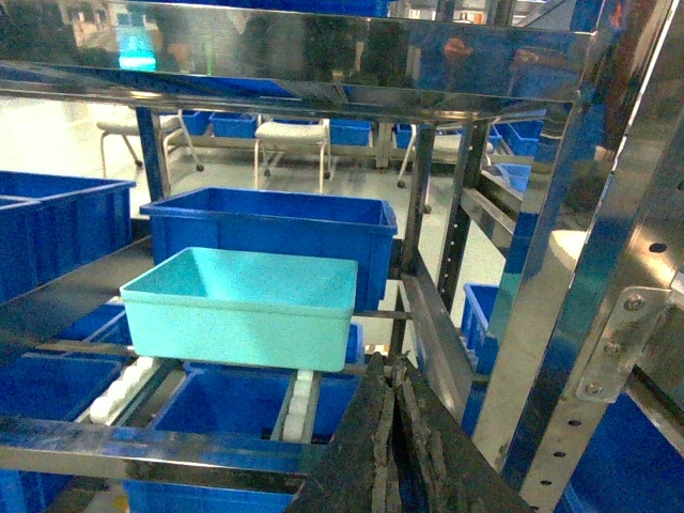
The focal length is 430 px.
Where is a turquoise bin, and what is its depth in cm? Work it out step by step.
Location: (289, 326)
Edge pixels: (123, 298), (350, 317)
Span in the image = √((350 − 123)² + (317 − 298)²) = 228 px
True span ≈ 31.7 cm
Distance = focal length × true span / span in the image = 430 × 31.7 / 228 = 59.8 cm
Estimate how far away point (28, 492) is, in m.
0.730
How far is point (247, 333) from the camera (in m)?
0.604
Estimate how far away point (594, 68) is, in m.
0.237
